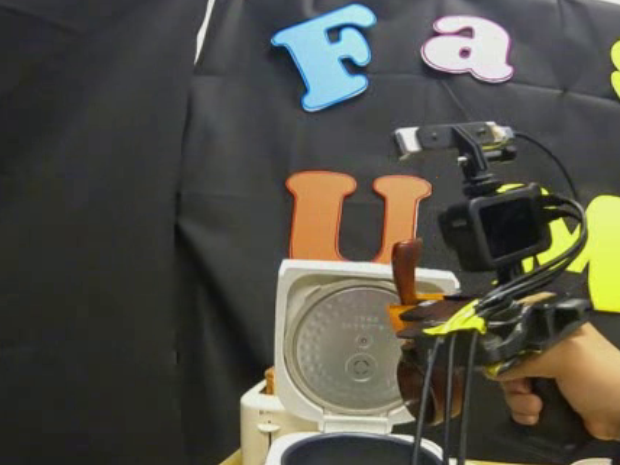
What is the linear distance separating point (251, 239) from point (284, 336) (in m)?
0.501

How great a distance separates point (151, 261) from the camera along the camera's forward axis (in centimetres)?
98.0

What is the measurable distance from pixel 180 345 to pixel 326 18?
1014 mm

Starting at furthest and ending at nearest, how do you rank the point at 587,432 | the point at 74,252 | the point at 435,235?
the point at 435,235
the point at 74,252
the point at 587,432

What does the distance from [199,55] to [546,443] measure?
125.8cm

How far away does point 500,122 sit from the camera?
100.1 cm

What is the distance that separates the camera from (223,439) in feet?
3.088

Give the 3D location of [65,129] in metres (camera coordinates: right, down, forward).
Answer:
(-0.504, -0.270, 0.847)

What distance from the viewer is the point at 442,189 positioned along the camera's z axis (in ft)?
3.257

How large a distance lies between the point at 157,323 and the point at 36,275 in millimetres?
305

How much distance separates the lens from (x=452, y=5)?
1.087m

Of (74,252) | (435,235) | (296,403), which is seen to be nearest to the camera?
(296,403)

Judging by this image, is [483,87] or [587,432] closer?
[587,432]

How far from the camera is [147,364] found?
3.038 feet

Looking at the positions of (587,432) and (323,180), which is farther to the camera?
(323,180)

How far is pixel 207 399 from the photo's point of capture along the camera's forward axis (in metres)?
0.965

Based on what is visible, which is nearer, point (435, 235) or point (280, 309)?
point (280, 309)

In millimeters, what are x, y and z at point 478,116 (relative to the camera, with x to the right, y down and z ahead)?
(380, -328, 1013)

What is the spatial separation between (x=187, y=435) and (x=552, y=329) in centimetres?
96.8

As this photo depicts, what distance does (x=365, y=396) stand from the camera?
1.741 feet

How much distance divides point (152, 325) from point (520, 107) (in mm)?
1016

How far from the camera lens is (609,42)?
967mm

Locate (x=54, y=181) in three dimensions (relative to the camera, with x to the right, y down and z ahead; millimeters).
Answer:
(-508, -143, 823)
